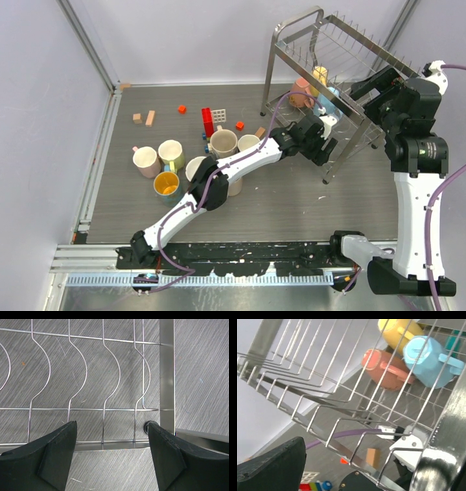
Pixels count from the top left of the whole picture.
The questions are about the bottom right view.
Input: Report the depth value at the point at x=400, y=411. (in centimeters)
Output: About 61.1 centimeters
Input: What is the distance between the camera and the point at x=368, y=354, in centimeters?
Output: About 51.5 centimeters
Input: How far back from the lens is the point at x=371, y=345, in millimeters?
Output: About 730 millimeters
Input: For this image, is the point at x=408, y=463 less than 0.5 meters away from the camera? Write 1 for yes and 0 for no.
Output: 1
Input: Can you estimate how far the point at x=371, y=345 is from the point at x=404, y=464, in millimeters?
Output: About 491 millimeters
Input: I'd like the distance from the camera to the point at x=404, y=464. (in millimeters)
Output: About 314 millimeters
